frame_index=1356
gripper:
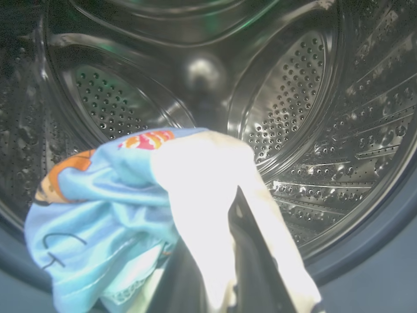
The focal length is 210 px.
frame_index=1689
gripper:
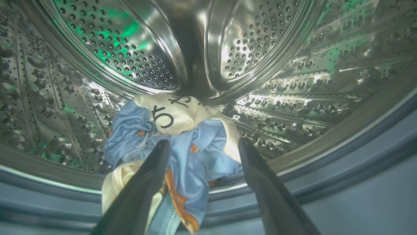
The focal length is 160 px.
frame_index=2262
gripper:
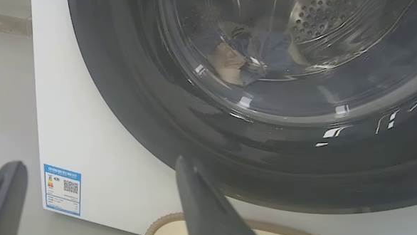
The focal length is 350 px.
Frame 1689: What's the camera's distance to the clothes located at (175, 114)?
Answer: 18.8 centimetres
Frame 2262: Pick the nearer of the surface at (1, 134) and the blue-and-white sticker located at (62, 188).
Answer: the blue-and-white sticker located at (62, 188)
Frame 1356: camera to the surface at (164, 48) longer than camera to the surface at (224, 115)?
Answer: nope
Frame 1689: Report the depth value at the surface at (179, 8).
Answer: 27.9 centimetres
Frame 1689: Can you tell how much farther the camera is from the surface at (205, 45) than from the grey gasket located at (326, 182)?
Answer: 20.3 centimetres
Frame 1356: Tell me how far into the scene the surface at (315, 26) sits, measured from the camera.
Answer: 34.5 centimetres
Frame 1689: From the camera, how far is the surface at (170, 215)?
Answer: 13.7 centimetres
